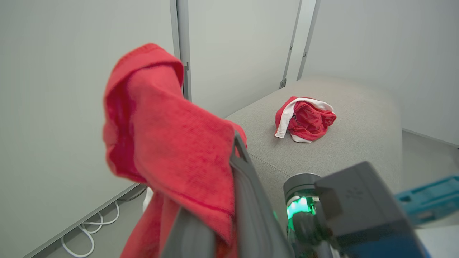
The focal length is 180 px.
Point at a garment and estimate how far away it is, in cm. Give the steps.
Position in the image: (304, 120)
Edge pixels: (299, 142), (310, 98)
Size in the image = √((310 - 299)² + (142 - 98)²) = 45 px
True size ≈ 12.6 cm
Distance from the camera = focal length × true size / size in the image = 180 × 12.6 / 45 = 50.4 cm
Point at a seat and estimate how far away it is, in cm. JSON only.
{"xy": [358, 151], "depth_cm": 47.1}
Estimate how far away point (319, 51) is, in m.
1.28
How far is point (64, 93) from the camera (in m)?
0.42
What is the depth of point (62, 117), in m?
0.43
